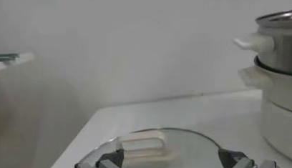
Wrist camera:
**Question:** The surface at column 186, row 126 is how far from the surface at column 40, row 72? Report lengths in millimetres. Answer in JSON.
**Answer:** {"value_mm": 492}

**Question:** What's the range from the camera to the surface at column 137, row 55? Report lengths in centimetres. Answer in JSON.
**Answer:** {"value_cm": 69.7}

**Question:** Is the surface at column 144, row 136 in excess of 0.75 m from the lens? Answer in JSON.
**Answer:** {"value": false}

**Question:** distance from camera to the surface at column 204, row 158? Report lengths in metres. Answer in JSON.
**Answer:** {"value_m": 0.402}

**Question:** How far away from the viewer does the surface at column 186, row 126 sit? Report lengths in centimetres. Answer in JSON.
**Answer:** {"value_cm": 53.6}

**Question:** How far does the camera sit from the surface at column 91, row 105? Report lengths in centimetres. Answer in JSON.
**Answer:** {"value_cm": 76.2}

